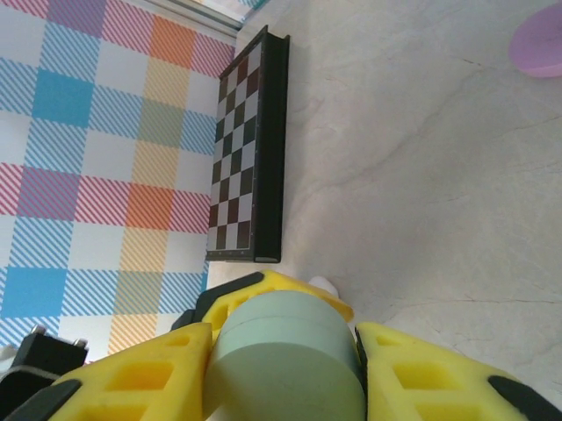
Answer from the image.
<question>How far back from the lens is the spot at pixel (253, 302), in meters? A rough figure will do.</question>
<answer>0.09 m.</answer>
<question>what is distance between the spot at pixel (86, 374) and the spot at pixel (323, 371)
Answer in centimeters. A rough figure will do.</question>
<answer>5 cm.</answer>
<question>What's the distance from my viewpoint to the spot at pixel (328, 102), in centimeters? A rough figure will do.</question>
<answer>44 cm.</answer>
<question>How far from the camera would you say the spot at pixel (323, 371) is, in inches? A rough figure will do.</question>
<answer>3 in.</answer>
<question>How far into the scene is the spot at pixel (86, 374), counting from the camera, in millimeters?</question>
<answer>65 mm.</answer>
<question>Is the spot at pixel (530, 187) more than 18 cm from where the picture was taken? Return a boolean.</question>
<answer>True</answer>
